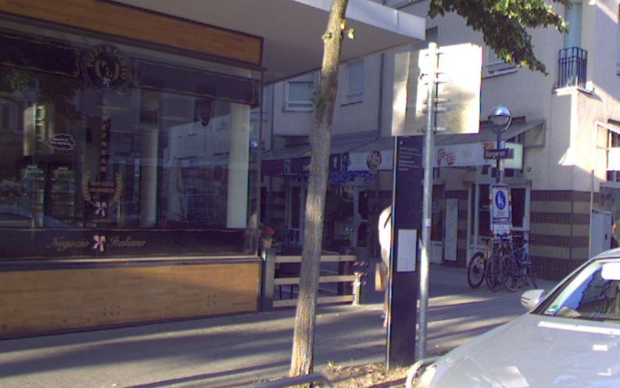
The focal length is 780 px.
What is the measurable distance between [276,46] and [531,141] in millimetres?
8647

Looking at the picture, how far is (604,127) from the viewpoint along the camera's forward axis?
17643 mm

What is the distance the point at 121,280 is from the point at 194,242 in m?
1.06

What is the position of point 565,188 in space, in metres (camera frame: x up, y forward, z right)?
(0.13, 17.01, 5.78)

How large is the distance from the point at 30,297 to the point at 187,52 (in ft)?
11.0

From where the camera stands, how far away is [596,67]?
17301 millimetres

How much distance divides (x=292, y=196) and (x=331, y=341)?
21.4 m

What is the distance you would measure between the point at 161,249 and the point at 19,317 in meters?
1.78

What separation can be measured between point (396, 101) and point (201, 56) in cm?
369

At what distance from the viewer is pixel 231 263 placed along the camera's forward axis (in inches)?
407

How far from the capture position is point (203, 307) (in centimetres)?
1006

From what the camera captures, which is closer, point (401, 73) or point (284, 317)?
point (401, 73)

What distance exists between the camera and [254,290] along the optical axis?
34.6 ft

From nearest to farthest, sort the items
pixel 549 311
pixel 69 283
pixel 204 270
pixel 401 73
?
pixel 549 311, pixel 401 73, pixel 69 283, pixel 204 270

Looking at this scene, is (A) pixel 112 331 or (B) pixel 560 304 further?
(A) pixel 112 331

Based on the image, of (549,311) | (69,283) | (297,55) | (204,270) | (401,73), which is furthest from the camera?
(297,55)

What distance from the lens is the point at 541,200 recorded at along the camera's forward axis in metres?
17.7

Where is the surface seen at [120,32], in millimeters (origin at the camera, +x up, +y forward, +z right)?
(1775, 9230, -2149)

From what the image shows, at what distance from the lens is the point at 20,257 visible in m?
8.52

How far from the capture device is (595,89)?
681 inches

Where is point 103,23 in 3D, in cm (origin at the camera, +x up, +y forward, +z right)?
(186, 917, -231)

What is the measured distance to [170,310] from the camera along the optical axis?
31.9ft

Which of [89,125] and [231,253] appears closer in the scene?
[231,253]
